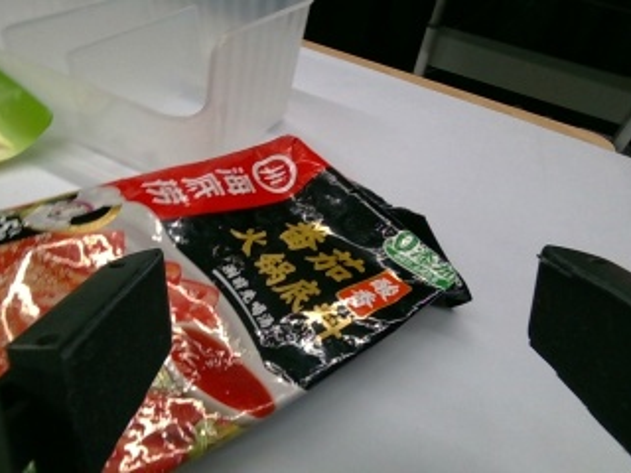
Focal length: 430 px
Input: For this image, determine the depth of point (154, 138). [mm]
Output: around 241 millimetres
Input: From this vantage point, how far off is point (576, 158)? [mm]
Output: around 374 millimetres
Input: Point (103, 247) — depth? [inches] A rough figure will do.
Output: around 7 inches
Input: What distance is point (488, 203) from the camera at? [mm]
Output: around 303 millimetres
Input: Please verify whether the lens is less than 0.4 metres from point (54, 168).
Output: yes
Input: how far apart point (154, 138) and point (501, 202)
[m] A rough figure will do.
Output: around 0.24 metres
